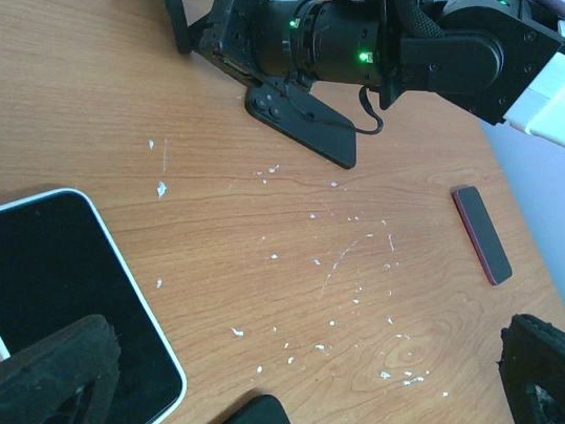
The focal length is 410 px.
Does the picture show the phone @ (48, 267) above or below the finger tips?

Above.

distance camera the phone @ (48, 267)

9.1 inches.

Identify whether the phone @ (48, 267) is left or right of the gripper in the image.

Left.

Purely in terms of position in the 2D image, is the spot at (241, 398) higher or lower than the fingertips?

Lower.

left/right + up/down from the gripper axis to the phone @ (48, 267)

5.8 inches left, then 2.6 inches down.

